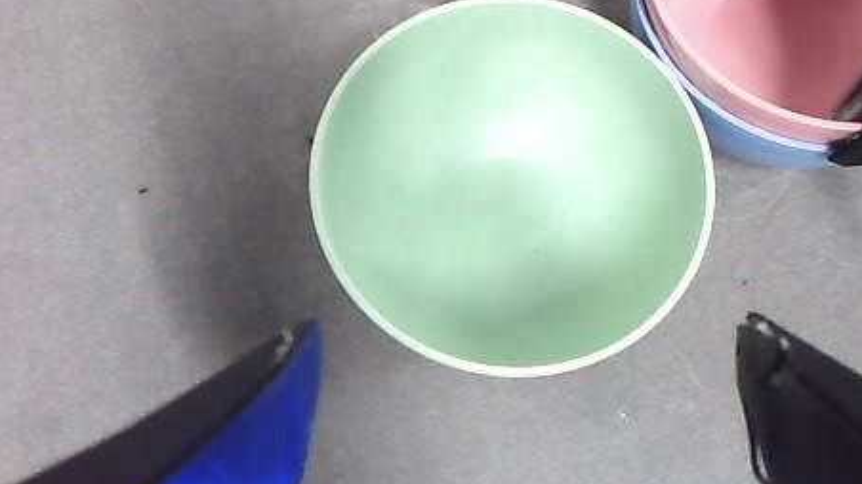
Which way is the blue bowl located at [748, 141] from the fingertips, left or right, and how far? Answer in cm. No need to be exact. Answer in a sentence.
Seen from the wrist camera, the blue bowl located at [748, 141] is offset from the fingertips by 9 centimeters to the right.
Relative to the gripper, how far over to the left or right is the green bowl located at [513, 197]? Answer in cm. No need to be exact. Answer in a sentence.
Measured left/right from the fingertips, the green bowl located at [513, 197] sits 1 centimeter to the left.
Could you estimate how far the green bowl located at [513, 197] is from the camera? Answer in cm. No need to be exact. Answer in a sentence.
The distance from the camera to the green bowl located at [513, 197] is 39 centimeters.
What's the depth of the blue bowl located at [748, 141] in this frame? Answer in cm. No need to be exact. Answer in a sentence.
The estimated depth of the blue bowl located at [748, 141] from the camera is 35 centimeters.
